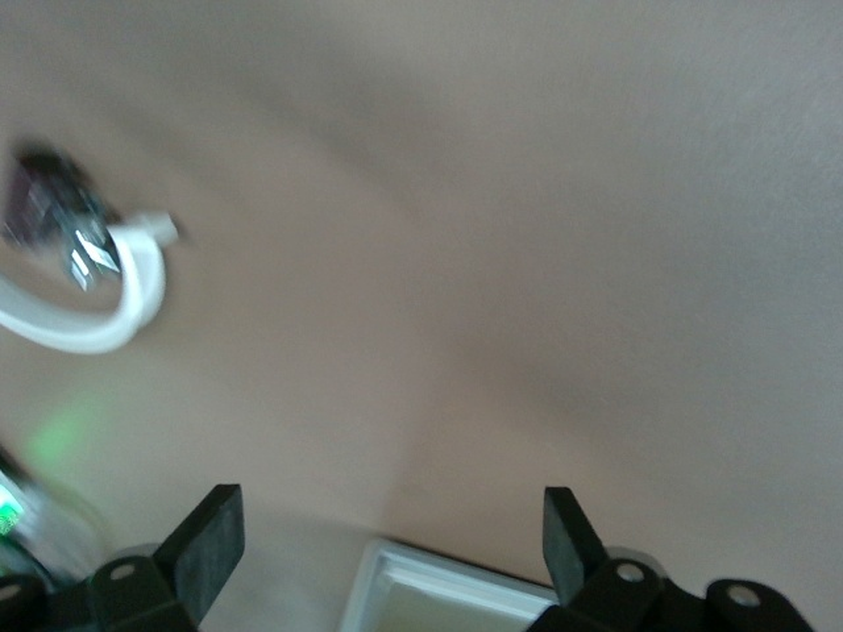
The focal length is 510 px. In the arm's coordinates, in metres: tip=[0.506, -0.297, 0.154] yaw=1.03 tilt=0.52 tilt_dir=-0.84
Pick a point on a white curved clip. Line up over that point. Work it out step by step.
White curved clip: pixel (50, 325)
Going straight down, the gripper lands at: (453, 277)
Error right in the image ≈ -0.285 m
Error up in the image ≈ -0.054 m
Image right, in the arm's axes = (cos(yaw), sin(yaw)) = (cos(1.03), sin(1.03)) = (0.515, 0.857)
Image up, in the arm's axes = (-sin(yaw), cos(yaw)) = (-0.857, 0.515)
Move = error right × image right + error up × image up = -0.285 × (0.515, 0.857) + (-0.054) × (-0.857, 0.515) = (-0.100, -0.272) m
Target = tip + move = (0.506, -0.297) + (-0.100, -0.272) = (0.406, -0.569) m
Distance to move = √((-0.100)² + (-0.272)²) = 0.290 m
Lined up to begin with (within 0.02 m)? 0.290 ≥ 0.02, so no
